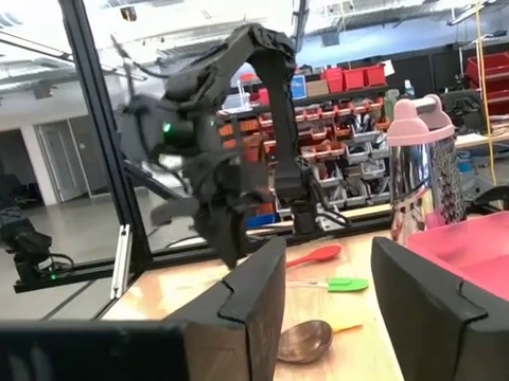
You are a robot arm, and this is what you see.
Q1. How far are the fingers' ends from the brown wooden spoon in cm? Format: JSON
A1. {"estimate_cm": 30}

